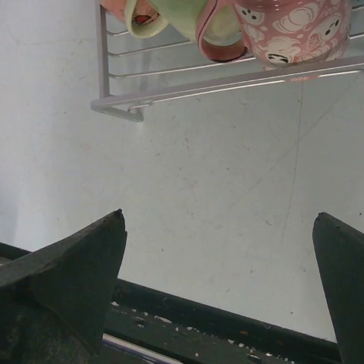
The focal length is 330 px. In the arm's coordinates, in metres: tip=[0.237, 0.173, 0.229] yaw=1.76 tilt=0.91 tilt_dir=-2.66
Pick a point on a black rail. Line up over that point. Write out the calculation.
Black rail: pixel (216, 311)
Where the gripper would land: (290, 191)
Error right in the image ≈ -0.087 m
Error up in the image ≈ -0.148 m
Image right, in the arm's axes = (cos(yaw), sin(yaw)) = (cos(1.76), sin(1.76)) = (-0.188, 0.982)
Image up, in the arm's axes = (-sin(yaw), cos(yaw)) = (-0.982, -0.188)
Move = error right * image right + error up * image up = -0.087 * (-0.188, 0.982) + (-0.148) * (-0.982, -0.188) = (0.162, -0.058) m
New position = tip + move = (0.237, 0.173) + (0.162, -0.058) = (0.399, 0.115) m
Distance to move = sqrt(0.162^2 + (-0.058)^2) = 0.172 m
Lined up to begin with (within 0.02 m)? 0.172 >= 0.02, so no
